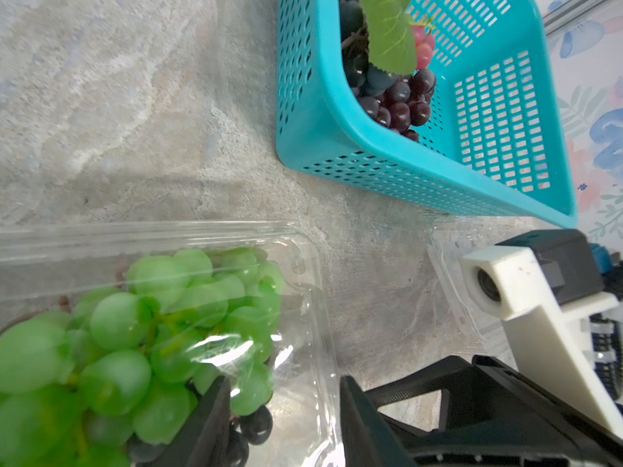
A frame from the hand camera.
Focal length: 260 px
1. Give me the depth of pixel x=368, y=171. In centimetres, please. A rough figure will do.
20
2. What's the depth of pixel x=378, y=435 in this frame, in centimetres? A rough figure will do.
7
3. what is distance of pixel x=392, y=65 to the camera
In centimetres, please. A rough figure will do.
15
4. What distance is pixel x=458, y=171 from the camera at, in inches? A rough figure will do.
6
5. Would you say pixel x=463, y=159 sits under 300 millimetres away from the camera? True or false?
False
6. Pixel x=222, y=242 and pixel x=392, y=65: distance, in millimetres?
143
